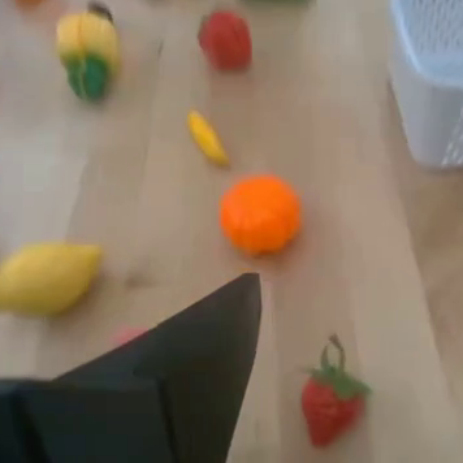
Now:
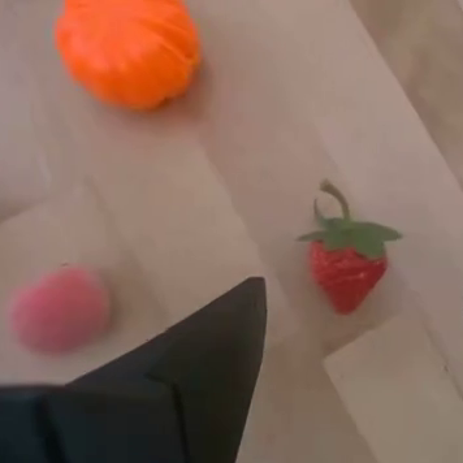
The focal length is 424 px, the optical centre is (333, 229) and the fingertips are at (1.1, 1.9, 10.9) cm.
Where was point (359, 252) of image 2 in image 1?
[334, 391]
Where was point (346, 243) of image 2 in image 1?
[329, 382]
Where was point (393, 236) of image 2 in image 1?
[365, 389]
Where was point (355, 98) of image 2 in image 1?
[387, 290]
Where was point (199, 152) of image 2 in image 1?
[269, 291]
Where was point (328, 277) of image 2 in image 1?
[310, 409]
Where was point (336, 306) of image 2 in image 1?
[312, 438]
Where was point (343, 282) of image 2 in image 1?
[319, 415]
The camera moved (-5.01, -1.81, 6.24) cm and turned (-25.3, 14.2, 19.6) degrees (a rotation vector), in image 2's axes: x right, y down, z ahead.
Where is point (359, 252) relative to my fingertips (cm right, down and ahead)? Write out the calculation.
Same point in image 1: (334, 391)
Lens distortion: small
Without the rotation = (334, 391) rotated by (25.3, -14.2, -19.6) degrees = (252, 209)
Disparity in x = 252 - 359 = -107 px
Pixels from centre = 252 - 333 = -81 px
Depth = (focal length × move right - pixels from centre × move ahead) / disparity = (424 × (-5.01) - (-81) × 6.24) / (-107) = (-2124.24 - (-505.44)) / (-107) = -1618.8 / (-107) = 15.1 cm
Right of the camera = (x - centre x) × depth / focal length = (359 - 333) × 15.1 / 424 = 0.9 cm
Down from the camera = (y - centre y) × depth / focal length = (252 - 229) × 15.1 / 424 = 0.8 cm
From the fingertips = (right, down, depth) - fingertips = (0.9, 0.8, 15.1) - (1.1, 1.9, 10.9) = (-0.2, -1.1, 4.2) cm
Between the fingers? no
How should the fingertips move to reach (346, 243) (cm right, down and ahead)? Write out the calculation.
Same point in image 1: (329, 382)
Lens distortion: small
Without the rotation = (329, 382) rotated by (25.3, -14.2, -19.6) degrees = (244, 203)
Disparity in x = 244 - 346 = -102 px
Pixels from centre = 244 - 333 = -89 px
Depth = (focal length × move right - pixels from centre × move ahead) / disparity = (424 × (-5.01) - (-89) × 6.24) / (-102) = (-2124.24 - (-555.36)) / (-102) = -1568.88 / (-102) = 15.4 cm
Right of the camera = (x - centre x) × depth / focal length = (346 - 333) × 15.4 / 424 = 0.5 cm
Down from the camera = (y - centre y) × depth / focal length = (243 - 229) × 15.4 / 424 = 0.5 cm
From the fingertips = (right, down, depth) - fingertips = (0.5, 0.5, 15.4) - (1.1, 1.9, 10.9) = (-0.6, -1.4, 4.5) cm
Between the fingers? no
